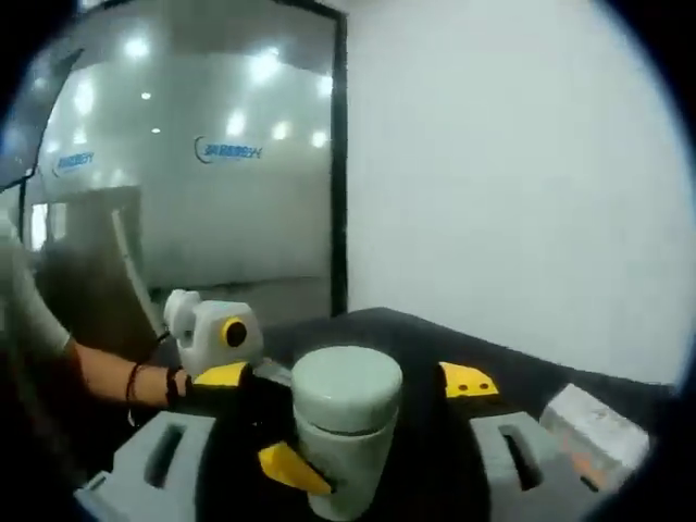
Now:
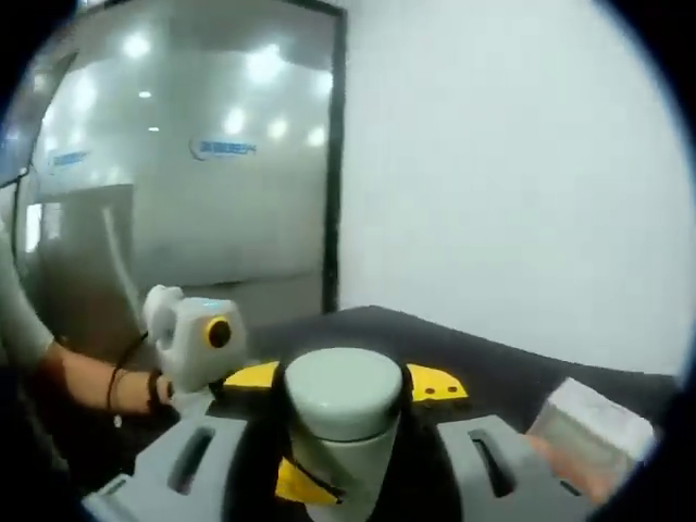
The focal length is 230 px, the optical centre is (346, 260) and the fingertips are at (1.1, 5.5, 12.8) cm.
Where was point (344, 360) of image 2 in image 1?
[349, 358]
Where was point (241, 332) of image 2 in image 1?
[257, 332]
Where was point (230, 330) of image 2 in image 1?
[245, 330]
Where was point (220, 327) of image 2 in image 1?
[236, 328]
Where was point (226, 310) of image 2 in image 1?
[242, 312]
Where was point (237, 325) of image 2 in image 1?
[252, 326]
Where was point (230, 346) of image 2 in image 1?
[245, 345]
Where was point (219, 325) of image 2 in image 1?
[235, 326]
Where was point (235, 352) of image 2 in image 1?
[250, 351]
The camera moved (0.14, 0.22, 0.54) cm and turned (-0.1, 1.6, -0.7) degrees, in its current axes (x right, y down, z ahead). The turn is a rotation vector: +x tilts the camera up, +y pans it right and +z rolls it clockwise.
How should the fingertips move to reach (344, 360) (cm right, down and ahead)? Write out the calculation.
Same point in image 1: (349, 358)
Lens distortion: small
Without the rotation = (349, 358) rotated by (0.1, -1.6, 0.7) degrees = (341, 358)
Parallax in x = 341 - 344 = -3 px, too small to triangulate
Depth by eye ≈ 10.6 cm
Right of the camera ≈ -0.1 cm
Down from the camera ≈ 4.9 cm
Offset = (right, down, depth) - fingertips = (-0.1, 4.9, 10.6) - (1.1, 5.5, 12.8) = (-1.2, -0.6, -2.2) cm
Between the fingers? yes
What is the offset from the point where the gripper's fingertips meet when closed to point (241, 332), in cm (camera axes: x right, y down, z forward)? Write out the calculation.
Same point in image 1: (257, 332)
Lens distortion: too large to triangulate
Depth by eye ≈ 16.7 cm
Right of the camera ≈ -8.5 cm
Down from the camera ≈ 5.9 cm
Offset = (right, down, depth) - fingertips = (-8.5, 5.9, 16.7) - (1.1, 5.5, 12.8) = (-9.6, 0.4, 3.9) cm
Between the fingers? no
